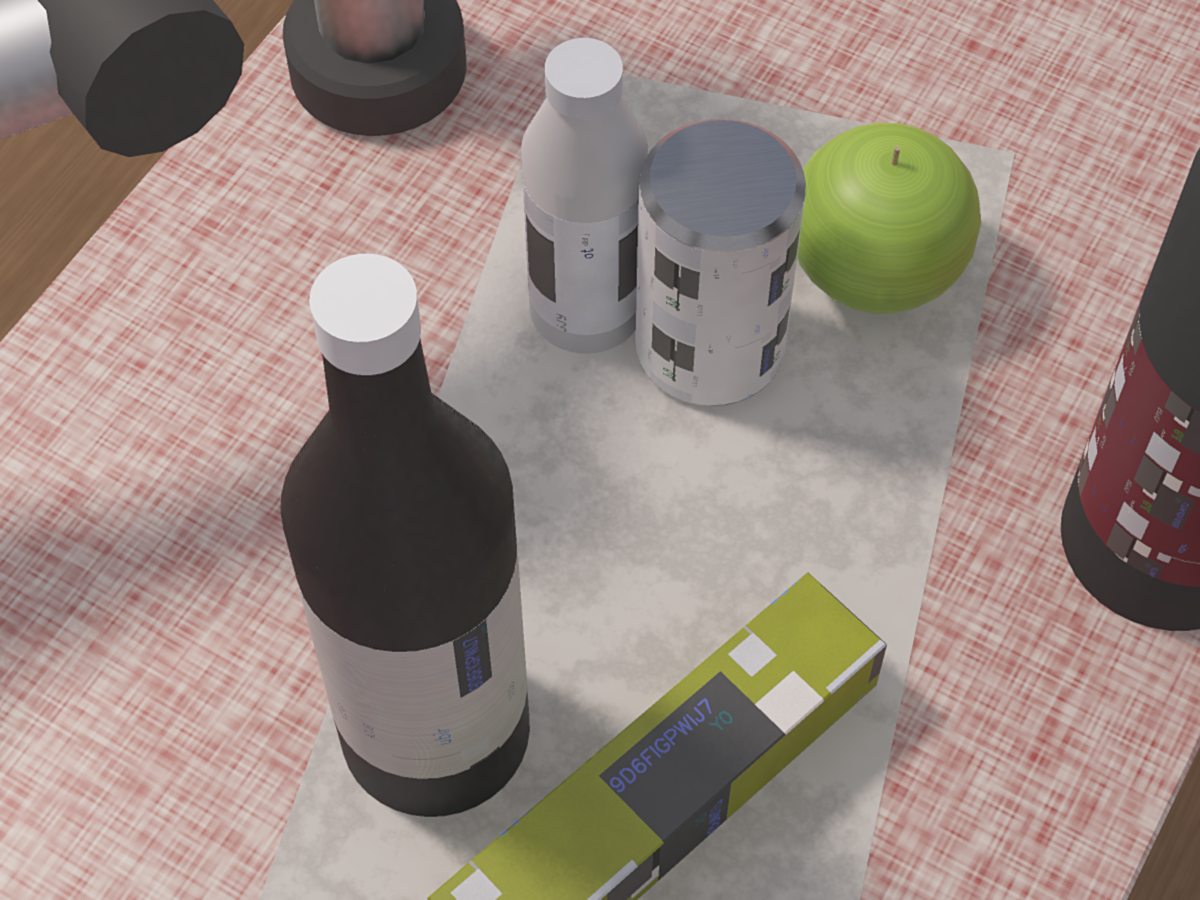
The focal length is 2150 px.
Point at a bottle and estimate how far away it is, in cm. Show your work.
Location: (406, 559)
Opposite edges: (292, 563), (513, 506)
Span in pixels = sqrt((513 - 292)**2 + (563 - 506)**2) = 228 px
Physical span ~ 7.4 cm
Depth = focal length * physical span / span in pixels = 2150 * 7.4 / 228 = 69.8 cm
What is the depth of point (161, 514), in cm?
91.1
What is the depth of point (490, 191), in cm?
99.9
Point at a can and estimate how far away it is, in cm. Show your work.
Location: (716, 259)
Opposite edges: (637, 260), (795, 264)
Span in pixels = sqrt((795 - 637)**2 + (264 - 260)**2) = 158 px
Physical span ~ 6.4 cm
Depth = focal length * physical span / span in pixels = 2150 * 6.4 / 158 = 87.1 cm
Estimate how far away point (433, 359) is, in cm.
95.1
